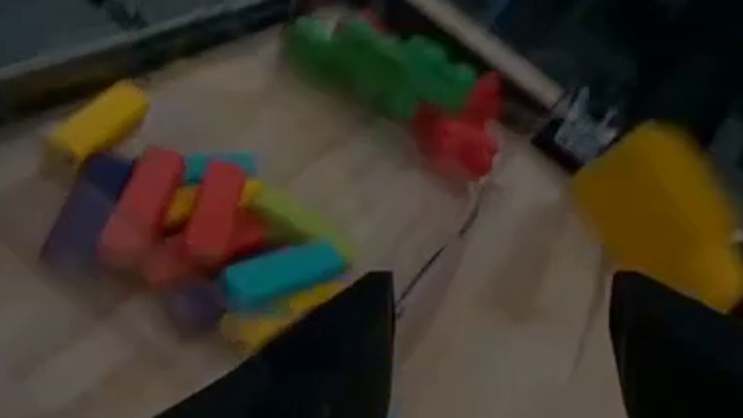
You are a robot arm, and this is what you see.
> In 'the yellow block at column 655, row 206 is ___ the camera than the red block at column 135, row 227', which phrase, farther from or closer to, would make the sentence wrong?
farther from
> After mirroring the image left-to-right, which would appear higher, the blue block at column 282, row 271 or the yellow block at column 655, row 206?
the yellow block
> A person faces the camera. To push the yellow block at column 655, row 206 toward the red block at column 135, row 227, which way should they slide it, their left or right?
right
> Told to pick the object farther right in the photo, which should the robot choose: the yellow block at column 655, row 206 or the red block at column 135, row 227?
the yellow block
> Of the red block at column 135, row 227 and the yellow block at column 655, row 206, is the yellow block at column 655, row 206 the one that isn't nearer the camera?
no
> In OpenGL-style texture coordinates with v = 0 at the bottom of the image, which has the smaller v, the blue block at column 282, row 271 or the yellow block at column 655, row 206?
the blue block
